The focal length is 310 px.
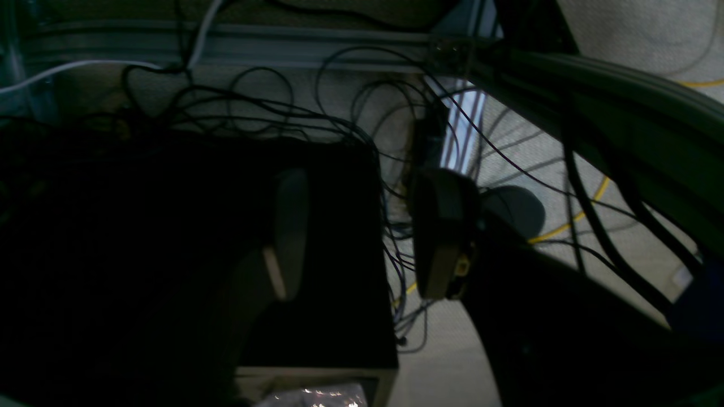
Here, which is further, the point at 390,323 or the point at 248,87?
the point at 248,87

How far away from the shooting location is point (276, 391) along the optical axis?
0.928 feet

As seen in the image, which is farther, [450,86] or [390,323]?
[450,86]

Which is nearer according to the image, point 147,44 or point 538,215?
point 147,44

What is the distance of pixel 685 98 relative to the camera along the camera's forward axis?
214 mm

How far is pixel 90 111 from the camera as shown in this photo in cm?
60.7

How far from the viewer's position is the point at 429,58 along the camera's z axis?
529 mm

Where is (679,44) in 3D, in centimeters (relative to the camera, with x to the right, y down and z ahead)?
(66.8, -34.8, 64.4)

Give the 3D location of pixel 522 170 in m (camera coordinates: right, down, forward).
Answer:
(0.350, -0.082, 0.695)

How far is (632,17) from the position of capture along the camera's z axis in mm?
623

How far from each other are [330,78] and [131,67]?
0.369 metres

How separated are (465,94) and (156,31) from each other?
54.8 cm

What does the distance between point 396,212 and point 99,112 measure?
0.648 metres

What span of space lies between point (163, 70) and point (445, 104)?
522mm

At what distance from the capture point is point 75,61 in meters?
0.523

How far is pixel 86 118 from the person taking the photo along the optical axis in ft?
1.969

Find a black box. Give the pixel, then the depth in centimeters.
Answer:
(317, 255), 37.0 centimeters

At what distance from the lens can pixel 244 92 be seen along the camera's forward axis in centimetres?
59.9
